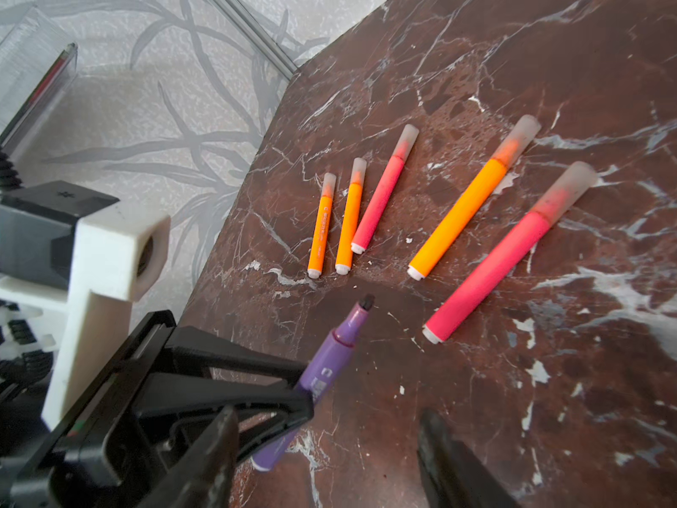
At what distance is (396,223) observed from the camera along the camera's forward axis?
0.272m

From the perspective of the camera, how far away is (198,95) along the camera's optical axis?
62.2 cm

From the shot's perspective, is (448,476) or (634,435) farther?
(634,435)

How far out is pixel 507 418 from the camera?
0.159m

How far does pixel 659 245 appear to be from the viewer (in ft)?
0.489

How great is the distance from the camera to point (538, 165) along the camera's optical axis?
0.675 feet

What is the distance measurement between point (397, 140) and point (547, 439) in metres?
0.269

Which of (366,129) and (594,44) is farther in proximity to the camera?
(366,129)

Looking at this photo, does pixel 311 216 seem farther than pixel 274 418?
Yes

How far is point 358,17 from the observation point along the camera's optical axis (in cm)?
57.1

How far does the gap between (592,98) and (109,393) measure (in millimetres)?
320

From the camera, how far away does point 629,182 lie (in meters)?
0.167

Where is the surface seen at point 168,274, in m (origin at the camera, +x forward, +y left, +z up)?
(0.608, 0.375, -0.042)

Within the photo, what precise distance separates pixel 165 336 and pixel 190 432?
0.050 m

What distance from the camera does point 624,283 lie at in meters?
0.151

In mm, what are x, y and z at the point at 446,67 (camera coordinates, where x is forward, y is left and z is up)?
(314, -115, 187)

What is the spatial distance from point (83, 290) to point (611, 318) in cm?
23.5

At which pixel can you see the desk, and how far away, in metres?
(588, 66), 0.210 metres
